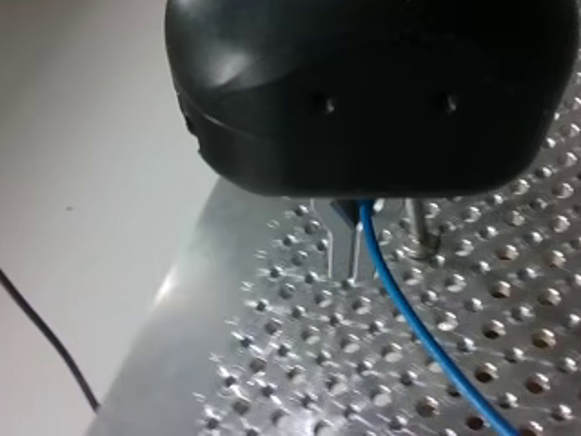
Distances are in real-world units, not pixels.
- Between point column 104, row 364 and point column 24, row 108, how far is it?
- ~39.2 in.
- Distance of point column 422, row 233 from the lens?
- ~10.3 in.
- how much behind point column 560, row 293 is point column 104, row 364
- ~33.9 in.
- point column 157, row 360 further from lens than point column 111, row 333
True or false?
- False.
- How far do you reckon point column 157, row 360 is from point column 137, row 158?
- ~48.3 in.
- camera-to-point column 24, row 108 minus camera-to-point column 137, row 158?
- ~11.7 in.
